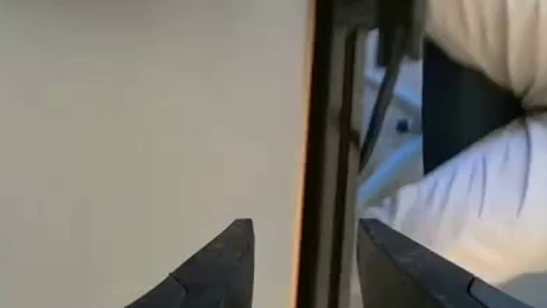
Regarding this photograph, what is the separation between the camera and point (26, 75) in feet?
0.536

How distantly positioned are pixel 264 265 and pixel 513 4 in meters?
0.690

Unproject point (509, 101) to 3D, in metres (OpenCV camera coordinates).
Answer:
(0.414, -0.092, 0.810)

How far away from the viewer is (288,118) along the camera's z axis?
215mm

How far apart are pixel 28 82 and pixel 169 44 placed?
2.26 inches

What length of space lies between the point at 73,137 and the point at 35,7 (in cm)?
5.1

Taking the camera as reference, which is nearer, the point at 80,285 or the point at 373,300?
the point at 373,300

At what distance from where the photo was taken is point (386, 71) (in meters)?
0.208

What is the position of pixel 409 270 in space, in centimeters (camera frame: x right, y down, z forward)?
(2.3, 2.0, 7.7)

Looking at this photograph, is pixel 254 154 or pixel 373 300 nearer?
pixel 373 300

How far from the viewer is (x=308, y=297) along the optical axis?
0.723 feet

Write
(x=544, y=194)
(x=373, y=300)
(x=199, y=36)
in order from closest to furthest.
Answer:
(x=373, y=300) < (x=199, y=36) < (x=544, y=194)

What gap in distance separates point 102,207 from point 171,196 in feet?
0.094

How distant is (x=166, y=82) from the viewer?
7.40 inches

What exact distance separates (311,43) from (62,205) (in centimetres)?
13.5

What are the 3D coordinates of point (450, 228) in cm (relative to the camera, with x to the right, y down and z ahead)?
(25.8, 10.9, 66.4)

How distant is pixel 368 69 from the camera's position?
0.741ft

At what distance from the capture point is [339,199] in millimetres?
224

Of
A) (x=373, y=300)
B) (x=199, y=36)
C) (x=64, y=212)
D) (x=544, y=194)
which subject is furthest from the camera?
(x=544, y=194)

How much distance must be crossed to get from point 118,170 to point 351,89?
0.118m

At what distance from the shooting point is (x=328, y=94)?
22.0 cm

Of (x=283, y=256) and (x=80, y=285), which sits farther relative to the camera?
(x=283, y=256)

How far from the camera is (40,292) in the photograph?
0.542ft
